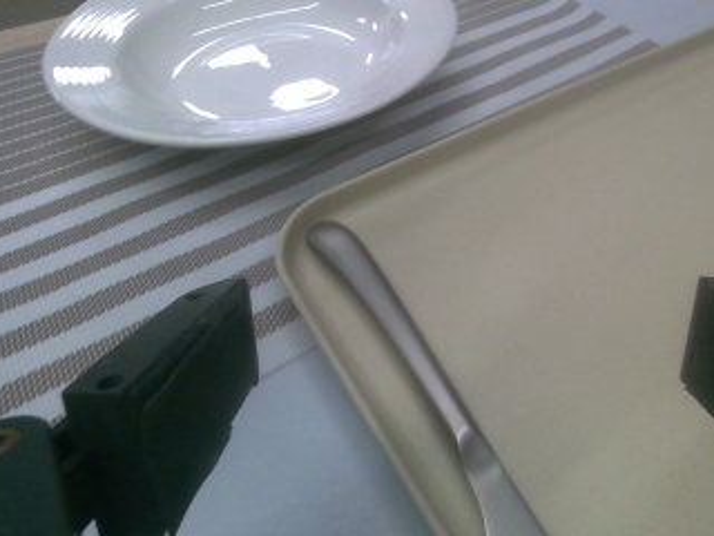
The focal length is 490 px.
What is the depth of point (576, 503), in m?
0.146
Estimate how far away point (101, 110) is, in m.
0.215
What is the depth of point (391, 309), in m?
0.183
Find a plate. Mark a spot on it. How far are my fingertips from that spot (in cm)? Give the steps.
Where the fingertips would meet: at (461, 300), depth ≈ 11.4 cm
Plate: at (184, 72), depth ≈ 27.8 cm
Forward = object depth - fingertip depth = 27.8 - 11.4 = 16.4 cm
Right of the fingertips ≈ -14.6 cm
Down from the fingertips ≈ -12.1 cm
Total distance = sqrt(forward^2 + right^2 + down^2) = sqrt(16.4^2 + (-14.6)^2 + (-12.1)^2) = 25.1 cm
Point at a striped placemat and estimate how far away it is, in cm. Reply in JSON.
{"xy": [99, 222], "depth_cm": 21.3}
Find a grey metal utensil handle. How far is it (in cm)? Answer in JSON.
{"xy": [512, 508], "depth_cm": 14.4}
